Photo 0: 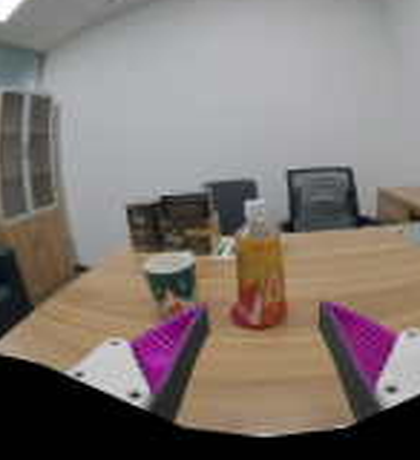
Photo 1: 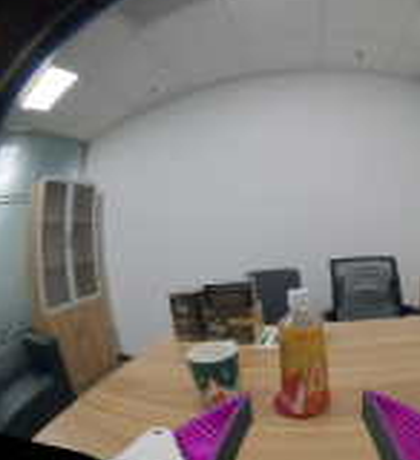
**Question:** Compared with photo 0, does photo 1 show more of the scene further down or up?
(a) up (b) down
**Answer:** a

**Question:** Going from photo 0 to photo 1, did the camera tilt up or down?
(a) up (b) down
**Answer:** a

